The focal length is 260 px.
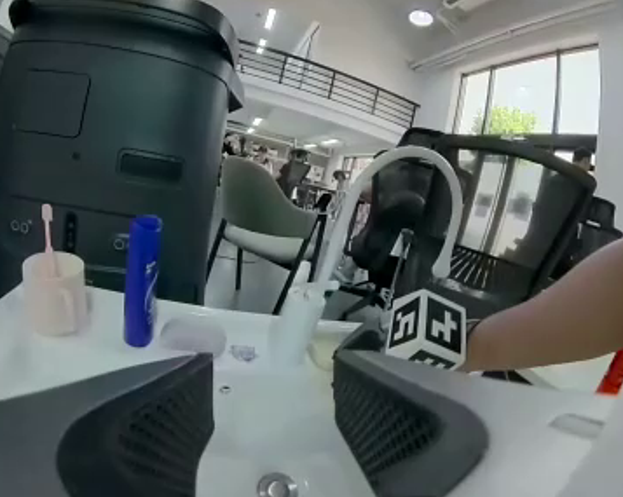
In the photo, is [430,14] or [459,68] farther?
[459,68]

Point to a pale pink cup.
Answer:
(54, 292)

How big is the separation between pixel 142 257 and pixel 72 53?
17.07 inches

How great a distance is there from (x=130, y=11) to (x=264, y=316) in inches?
23.46

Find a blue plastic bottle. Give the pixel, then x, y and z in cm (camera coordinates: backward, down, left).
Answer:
[138,285], at (-27.2, 4.7, 20.3)

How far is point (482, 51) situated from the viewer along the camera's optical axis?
4.61m

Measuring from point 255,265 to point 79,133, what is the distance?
5.757ft

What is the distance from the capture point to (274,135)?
6.08 meters

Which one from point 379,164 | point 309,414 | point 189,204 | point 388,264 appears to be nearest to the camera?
point 379,164

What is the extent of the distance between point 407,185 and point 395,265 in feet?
1.47

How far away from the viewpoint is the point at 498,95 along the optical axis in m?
4.99

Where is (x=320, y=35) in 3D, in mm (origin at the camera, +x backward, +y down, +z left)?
(-4997, -4869, -325)

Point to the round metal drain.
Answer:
(276, 489)

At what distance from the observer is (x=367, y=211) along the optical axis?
163.2cm

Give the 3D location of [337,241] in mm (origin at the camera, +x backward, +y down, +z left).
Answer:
(-352, -9, -35)

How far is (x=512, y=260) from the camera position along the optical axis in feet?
2.44

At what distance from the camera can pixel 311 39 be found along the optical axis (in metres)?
4.97

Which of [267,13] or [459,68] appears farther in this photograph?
[459,68]

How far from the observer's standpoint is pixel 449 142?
0.69 m

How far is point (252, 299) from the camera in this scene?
5.223 ft
